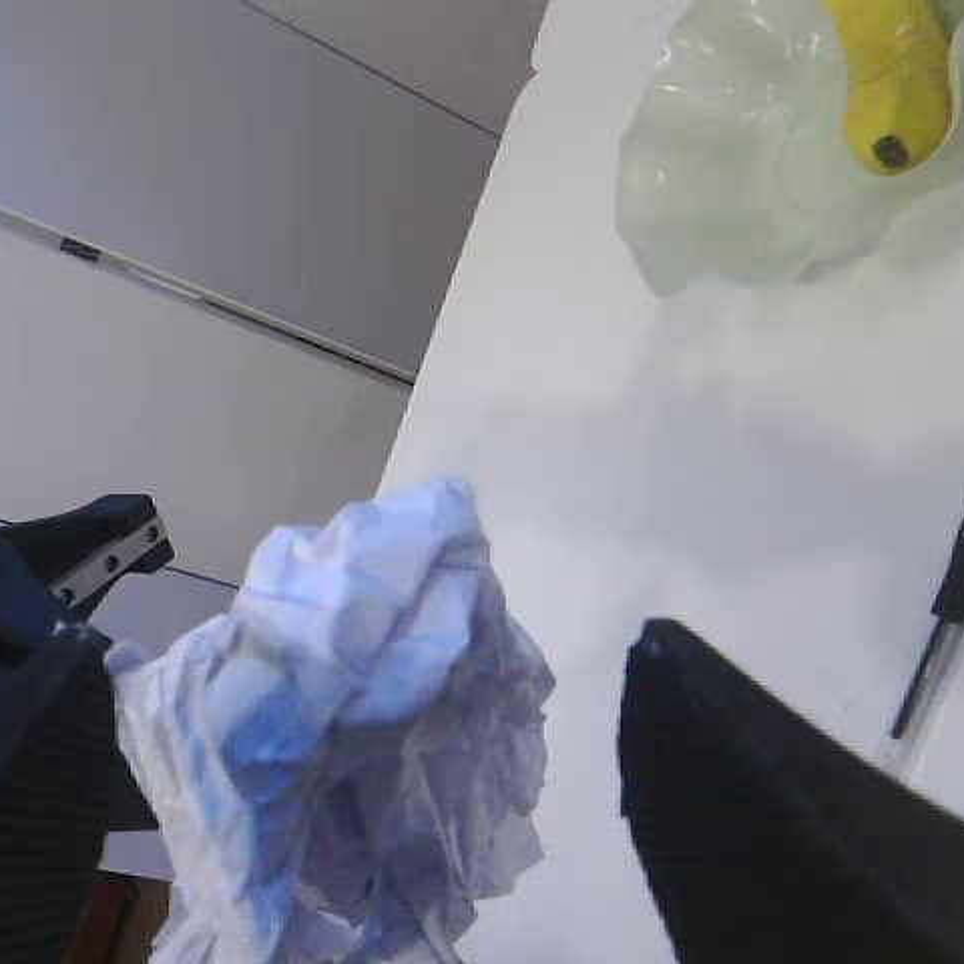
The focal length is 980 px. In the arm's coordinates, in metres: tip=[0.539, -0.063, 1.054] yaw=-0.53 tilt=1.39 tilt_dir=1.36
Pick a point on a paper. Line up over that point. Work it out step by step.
Paper: at (366, 703)
Going straight down, the gripper lands at: (360, 655)
Error right in the image ≈ 0.000 m
Error up in the image ≈ -0.007 m
Image right, in the arm's axes = (cos(yaw), sin(yaw)) = (cos(-0.53), sin(-0.53)) = (0.863, -0.506)
Image up, in the arm's axes = (-sin(yaw), cos(yaw)) = (0.506, 0.863)
Move = error right × image right + error up × image up = 0.000 × (0.863, -0.506) + (-0.007) × (0.506, 0.863) = (-0.004, -0.006) m
Target = tip + move = (0.539, -0.063) + (-0.004, -0.006) = (0.535, -0.069) m
Distance to move = √((-0.004)² + (-0.006)²) = 0.007 m
Already lined up (within 0.02 m)? 0.007 < 0.02, so yes
